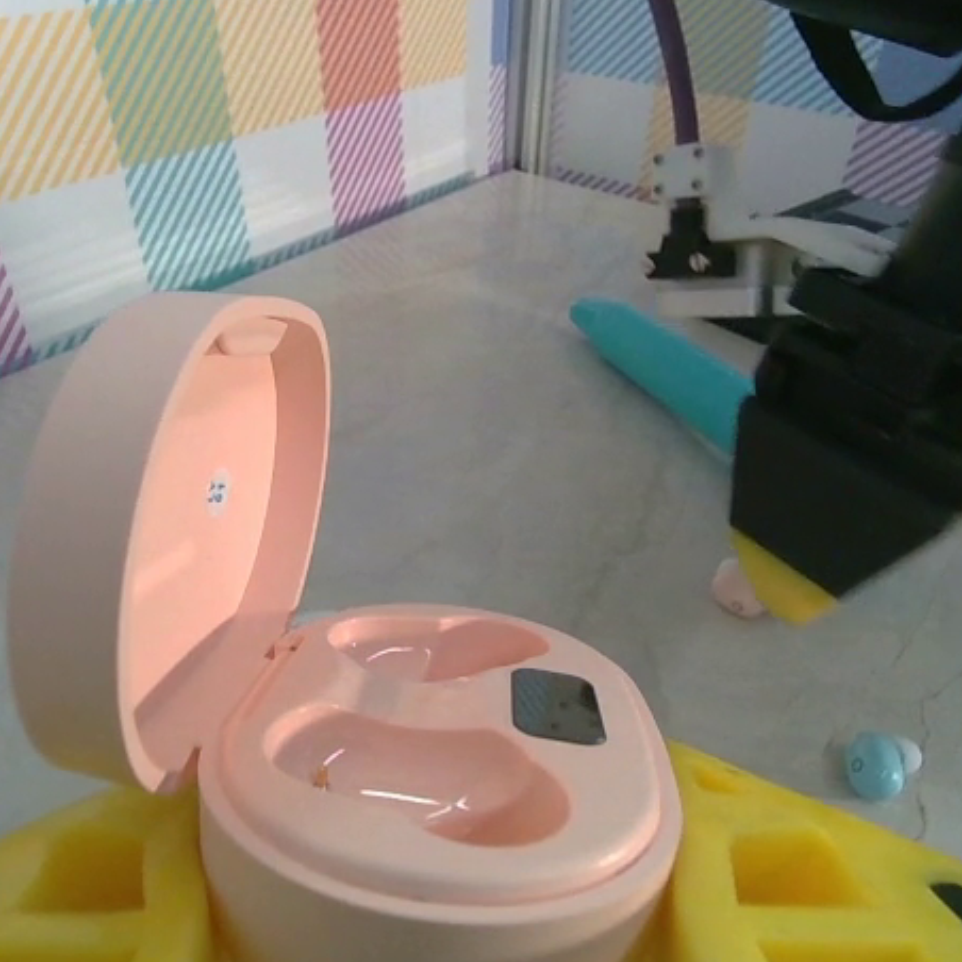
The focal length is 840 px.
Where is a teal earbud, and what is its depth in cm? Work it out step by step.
Pixel: (875, 765)
Edge pixels: (841, 767), (920, 767)
Size in pixels = 920 - 841 = 79 px
Real size ~ 2.6 cm
Depth = focal length * real size / size in pixels = 840 * 2.6 / 79 = 27.6 cm
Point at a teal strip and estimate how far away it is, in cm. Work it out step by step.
Pixel: (662, 362)
Edge pixels: (644, 392), (689, 338)
Size in pixels = sqrt((689 - 644)**2 + (392 - 338)**2) = 70 px
Real size ~ 3.6 cm
Depth = focal length * real size / size in pixels = 840 * 3.6 / 70 = 43.2 cm
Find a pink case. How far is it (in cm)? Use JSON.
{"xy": [430, 788], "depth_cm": 6.8}
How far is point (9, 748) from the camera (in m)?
0.27
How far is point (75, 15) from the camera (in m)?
0.45
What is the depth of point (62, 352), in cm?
51.9
